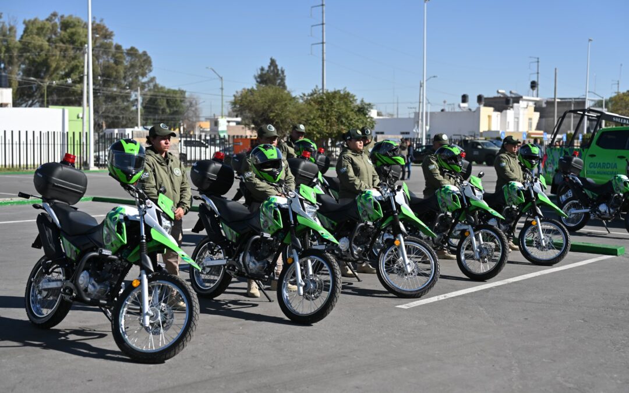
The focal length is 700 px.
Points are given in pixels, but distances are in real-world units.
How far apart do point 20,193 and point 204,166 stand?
6.67 feet

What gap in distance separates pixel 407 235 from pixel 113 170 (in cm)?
338

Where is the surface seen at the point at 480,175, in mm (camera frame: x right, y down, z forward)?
(2418, -305, 10141)

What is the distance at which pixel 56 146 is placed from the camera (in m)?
39.4

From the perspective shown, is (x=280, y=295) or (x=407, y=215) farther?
(x=407, y=215)

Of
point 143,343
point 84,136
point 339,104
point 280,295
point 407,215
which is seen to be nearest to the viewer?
point 143,343

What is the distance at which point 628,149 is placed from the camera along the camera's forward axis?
16375 mm

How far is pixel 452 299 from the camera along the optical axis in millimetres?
7711

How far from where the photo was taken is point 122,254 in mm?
5824

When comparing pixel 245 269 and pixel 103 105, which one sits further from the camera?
pixel 103 105

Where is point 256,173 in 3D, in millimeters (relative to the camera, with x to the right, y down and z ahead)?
(-602, -242, 7242)

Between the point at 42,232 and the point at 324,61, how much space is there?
48849mm

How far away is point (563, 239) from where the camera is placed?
9.85m

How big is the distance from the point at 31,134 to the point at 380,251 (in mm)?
37342

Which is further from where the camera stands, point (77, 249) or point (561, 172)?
point (561, 172)

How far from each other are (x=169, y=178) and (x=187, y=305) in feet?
7.45

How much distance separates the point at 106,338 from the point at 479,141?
140 feet

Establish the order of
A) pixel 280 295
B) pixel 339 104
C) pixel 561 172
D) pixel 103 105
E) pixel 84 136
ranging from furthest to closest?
pixel 103 105, pixel 339 104, pixel 84 136, pixel 561 172, pixel 280 295

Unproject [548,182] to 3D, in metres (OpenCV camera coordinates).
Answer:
(6.09, -0.36, 18.11)

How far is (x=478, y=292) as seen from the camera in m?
8.09

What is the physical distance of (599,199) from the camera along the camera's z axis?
540 inches

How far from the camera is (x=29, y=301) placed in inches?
252

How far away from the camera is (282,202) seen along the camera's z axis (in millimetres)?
6965
